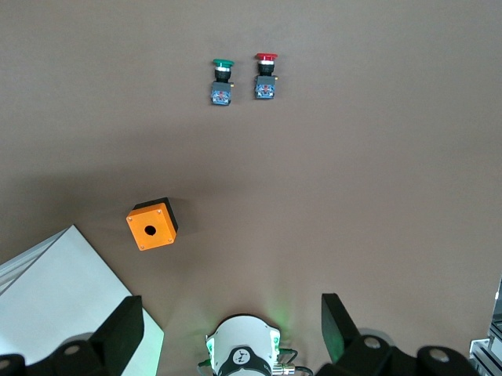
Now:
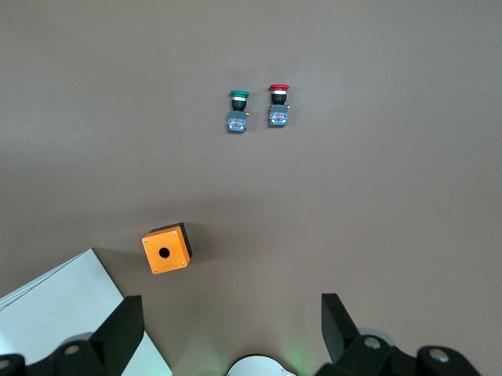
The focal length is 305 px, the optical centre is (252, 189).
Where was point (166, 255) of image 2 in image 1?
[152, 233]
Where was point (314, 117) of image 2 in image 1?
[302, 88]
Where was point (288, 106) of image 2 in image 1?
[275, 77]
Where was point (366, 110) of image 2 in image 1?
[357, 81]
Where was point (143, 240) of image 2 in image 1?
[128, 218]
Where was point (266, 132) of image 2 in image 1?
[252, 105]
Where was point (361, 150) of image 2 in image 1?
[348, 124]
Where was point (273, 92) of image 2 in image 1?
[259, 62]
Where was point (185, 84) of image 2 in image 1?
[162, 50]
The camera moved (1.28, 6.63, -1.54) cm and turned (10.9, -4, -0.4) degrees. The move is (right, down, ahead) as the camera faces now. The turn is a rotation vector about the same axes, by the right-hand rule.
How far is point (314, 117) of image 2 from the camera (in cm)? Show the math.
In image 1: (302, 88)
Lens distortion: small
Corrected for the turn = (302, 88) rotated by (-10.9, 4, 0.4) degrees = (322, 149)
Parallax in y = 149 - 117 = 32 px
Pixels from centre = 149 - 189 = -40 px
Depth = (focal length * move down - pixels from centre * move ahead) / parallax = (305 * 6.63 - (-40) * (-1.54)) / 32 = (2022.15 - 61.6) / 32 = 1960.55 / 32 = 61.3 cm
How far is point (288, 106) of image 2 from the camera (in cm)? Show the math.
In image 1: (275, 77)
Lens distortion: small
Corrected for the turn = (275, 77) rotated by (-10.9, 4, 0.4) degrees = (296, 139)
Parallax in y = 139 - 106 = 33 px
Pixels from centre = 139 - 189 = -50 px
Depth = (focal length * move down - pixels from centre * move ahead) / parallax = (305 * 6.63 - (-50) * (-1.54)) / 33 = (2022.15 - 77) / 33 = 1945.15 / 33 = 58.9 cm
